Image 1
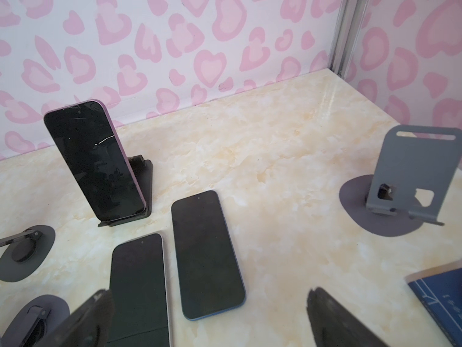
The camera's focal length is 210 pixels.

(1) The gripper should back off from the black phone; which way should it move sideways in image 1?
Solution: right
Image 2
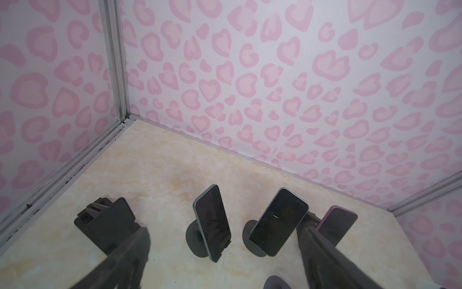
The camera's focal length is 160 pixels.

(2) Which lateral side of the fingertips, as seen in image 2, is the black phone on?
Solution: right
